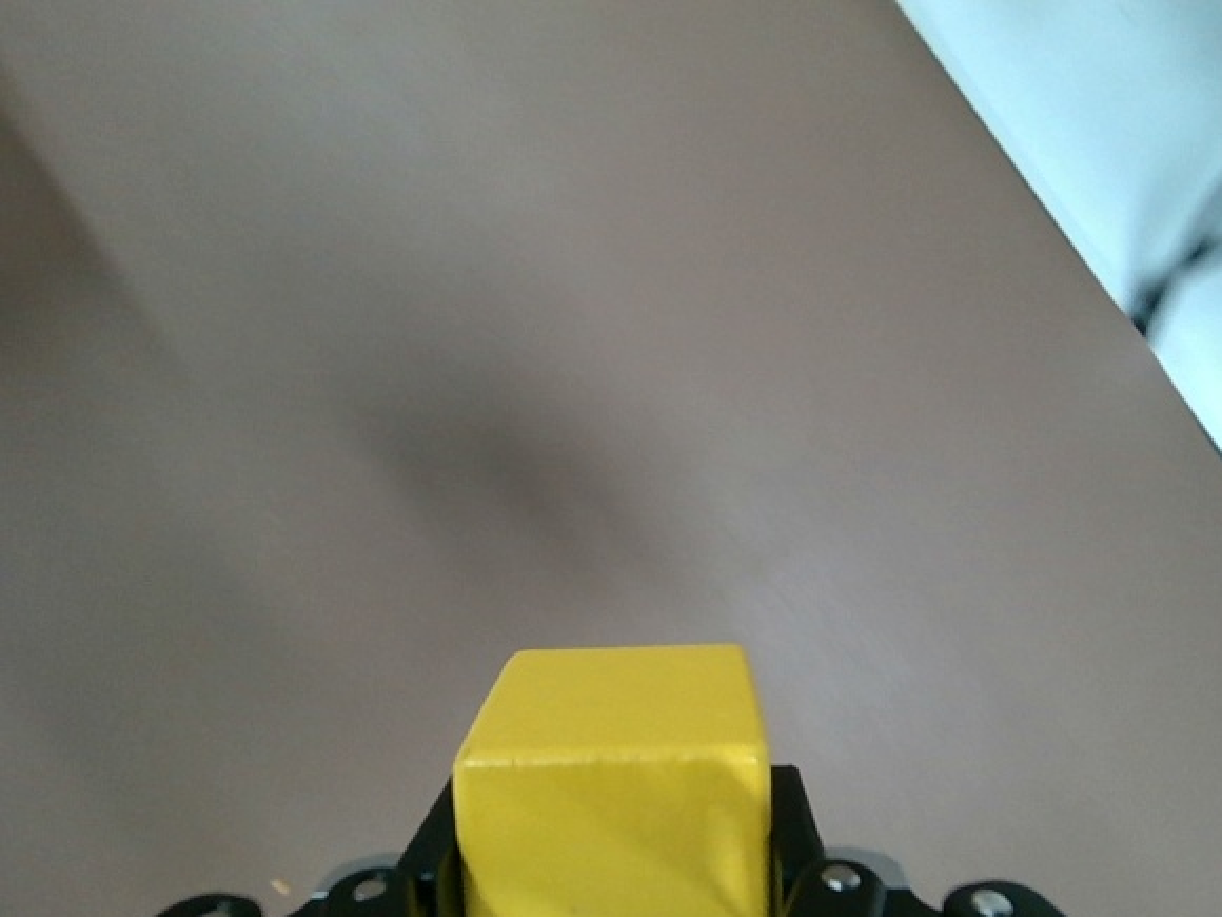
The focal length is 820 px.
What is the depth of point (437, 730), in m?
0.377
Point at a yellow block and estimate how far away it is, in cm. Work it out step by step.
Pixel: (612, 768)
Endpoints: (458, 828), (767, 828)
Size in the image = 767 − 458 = 309 px
Physical size ≈ 4.8 cm
Depth = focal length × physical size / size in the image = 820 × 4.8 / 309 = 12.7 cm
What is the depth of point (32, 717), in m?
0.372
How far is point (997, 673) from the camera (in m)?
0.385
